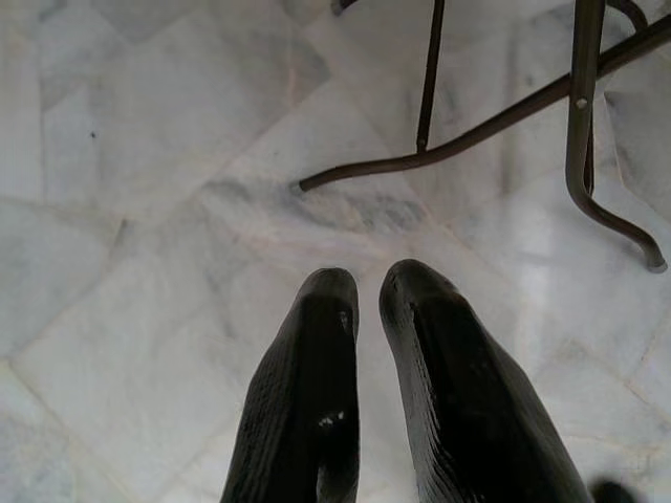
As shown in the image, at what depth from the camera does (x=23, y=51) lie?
2.812 ft

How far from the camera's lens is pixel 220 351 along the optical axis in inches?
26.66

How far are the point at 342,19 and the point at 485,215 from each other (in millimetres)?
511

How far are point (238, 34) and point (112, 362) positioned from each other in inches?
26.50

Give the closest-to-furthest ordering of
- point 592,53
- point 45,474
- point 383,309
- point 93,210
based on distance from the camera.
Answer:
1. point 383,309
2. point 592,53
3. point 45,474
4. point 93,210

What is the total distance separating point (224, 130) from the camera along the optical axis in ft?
2.672

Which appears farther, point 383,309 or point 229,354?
point 229,354

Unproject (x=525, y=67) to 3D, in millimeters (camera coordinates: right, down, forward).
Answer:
(375, -372, 854)

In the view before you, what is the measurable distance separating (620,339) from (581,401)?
0.410 ft

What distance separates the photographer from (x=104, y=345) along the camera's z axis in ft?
2.230

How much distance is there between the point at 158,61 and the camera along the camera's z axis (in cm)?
85.6

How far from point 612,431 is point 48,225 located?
99.7cm

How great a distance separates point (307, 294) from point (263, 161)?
73.5cm

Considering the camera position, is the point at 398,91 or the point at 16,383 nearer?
the point at 16,383

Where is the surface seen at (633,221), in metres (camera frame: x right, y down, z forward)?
(0.521, -0.054, 0.751)

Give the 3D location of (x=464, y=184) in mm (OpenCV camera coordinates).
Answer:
(225, -120, 764)

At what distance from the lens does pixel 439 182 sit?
76.5cm

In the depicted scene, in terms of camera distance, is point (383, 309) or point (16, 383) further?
point (16, 383)

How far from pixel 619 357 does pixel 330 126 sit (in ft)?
2.076

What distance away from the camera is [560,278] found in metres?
0.715

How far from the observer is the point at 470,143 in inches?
21.71

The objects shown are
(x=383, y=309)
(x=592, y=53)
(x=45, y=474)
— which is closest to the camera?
(x=383, y=309)

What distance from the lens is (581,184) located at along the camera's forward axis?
545 mm
